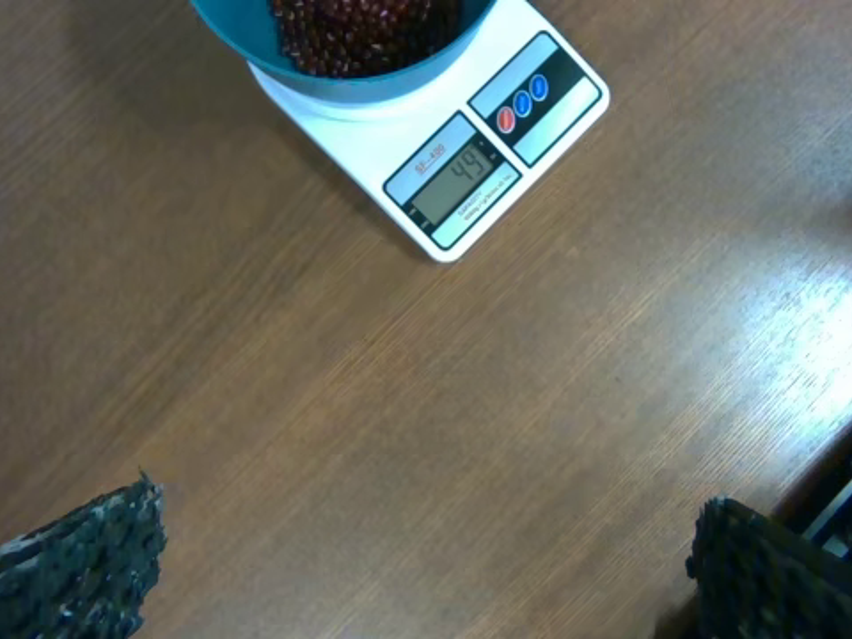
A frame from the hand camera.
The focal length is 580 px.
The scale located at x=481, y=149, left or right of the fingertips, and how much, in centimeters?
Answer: right by 2.7
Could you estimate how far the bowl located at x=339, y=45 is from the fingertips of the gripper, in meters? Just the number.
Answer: 0.303
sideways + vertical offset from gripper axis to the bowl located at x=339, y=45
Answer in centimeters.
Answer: left by 5.6; up by 6.9
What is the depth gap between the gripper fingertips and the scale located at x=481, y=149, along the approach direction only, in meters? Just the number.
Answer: 0.289
